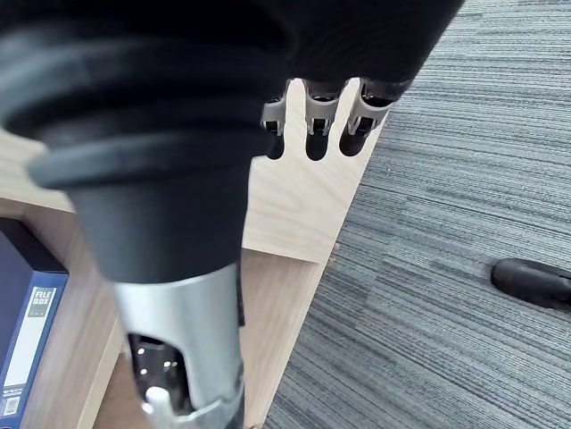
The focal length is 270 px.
the depth at the spot at (359, 325)? Measure in m. A rough figure will do.

0.59

Could you estimate how far the spot at (58, 130) is from the camera? Measure in m. A rough figure will do.

0.05

Please compute the straight-line distance between the spot at (41, 233) and the spot at (472, 113). Measure in m. A rough figure will do.

0.79

More than 0.18 meters between the camera and the spot at (41, 233)?

yes

depth of the spot at (523, 329)
Measure in m. A rough figure will do.

0.46

Let me know the depth of the spot at (449, 322). Measure in m. A rough figure will do.

0.51

What's the depth of the spot at (361, 160) in this frame? Measure in m. A rough figure will do.

0.63

So how far is the spot at (359, 325) from the spot at (523, 329)? Measure in m. A rough figure will do.

0.28

